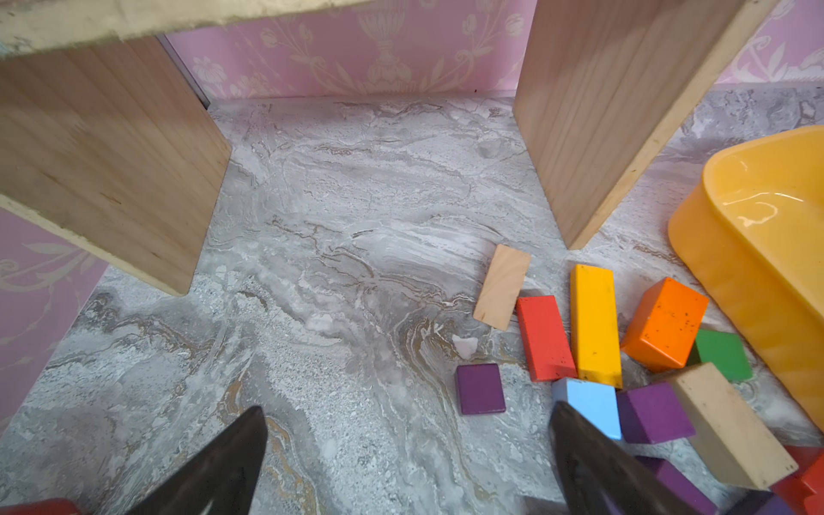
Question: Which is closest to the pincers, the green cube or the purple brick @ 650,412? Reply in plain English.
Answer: Of the green cube and the purple brick @ 650,412, the one the claw is nearest to is the purple brick.

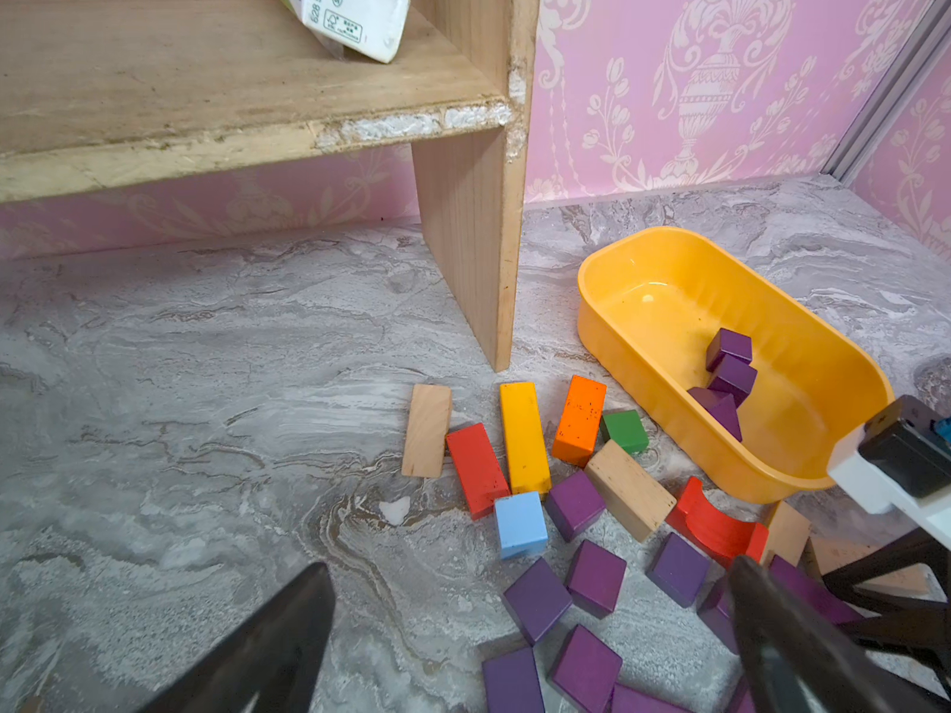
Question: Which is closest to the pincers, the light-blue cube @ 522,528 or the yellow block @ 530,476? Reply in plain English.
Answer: Of the light-blue cube @ 522,528 and the yellow block @ 530,476, the one the claw is nearest to is the light-blue cube.

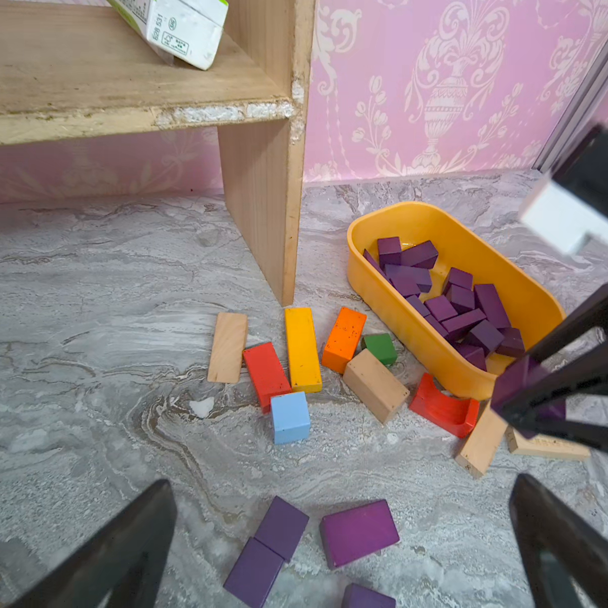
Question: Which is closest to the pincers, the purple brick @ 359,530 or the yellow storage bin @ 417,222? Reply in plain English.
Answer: Of the purple brick @ 359,530 and the yellow storage bin, the one the claw is nearest to is the purple brick.

